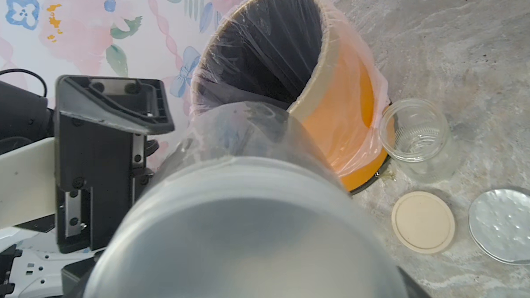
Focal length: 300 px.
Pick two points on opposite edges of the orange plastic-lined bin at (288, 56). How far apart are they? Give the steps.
Physical size ≈ 27.5 cm
Edges: (215, 34), (380, 115)
Apparent size = √((380 - 215)² + (115 - 34)²) = 184 px
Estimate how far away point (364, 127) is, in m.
0.41
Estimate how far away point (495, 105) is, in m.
0.44
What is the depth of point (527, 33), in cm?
44.6
